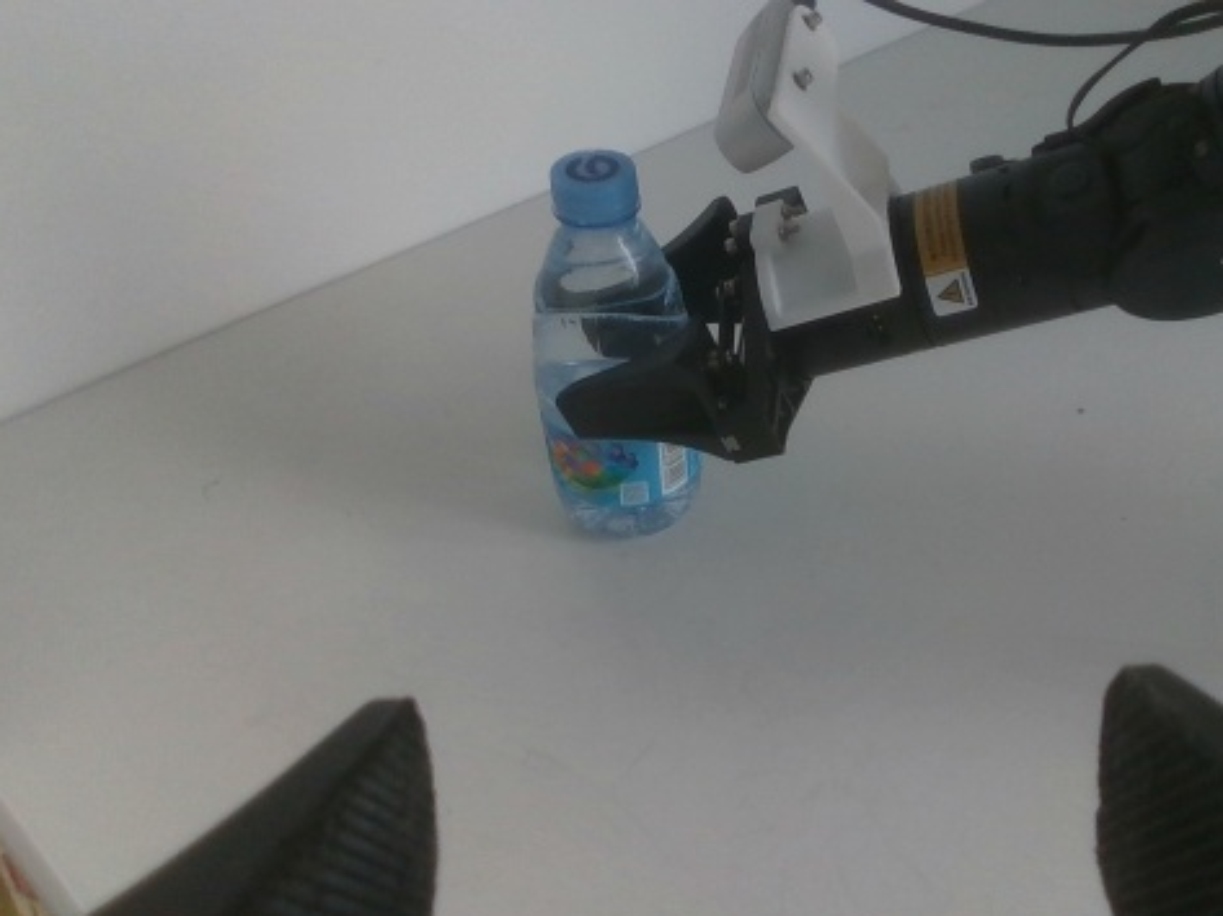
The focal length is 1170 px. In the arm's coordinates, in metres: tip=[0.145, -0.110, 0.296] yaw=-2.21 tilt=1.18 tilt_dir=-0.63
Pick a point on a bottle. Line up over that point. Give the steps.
Bottle: at (588, 291)
Where the gripper would land: below the picture
Offset right in the picture ≈ -0.060 m
Offset up in the picture ≈ 0.290 m
Picture right, in the arm's axes = (cos(yaw), sin(yaw)) = (cos(-2.21), sin(-2.21)) = (-0.597, -0.803)
Picture up, in the arm's axes = (-sin(yaw), cos(yaw)) = (0.803, -0.597)
Move = offset right * picture right + offset up * picture up = -0.060 * (-0.597, -0.803) + 0.290 * (0.803, -0.597) = (0.269, -0.125) m
Goal = tip + move = (0.145, -0.110) + (0.269, -0.125) = (0.414, -0.235) m
Distance to move = sqrt(0.269^2 + (-0.125)^2) = 0.297 m
Lined up to begin with (within 0.02 m)? 0.297 >= 0.02, so no
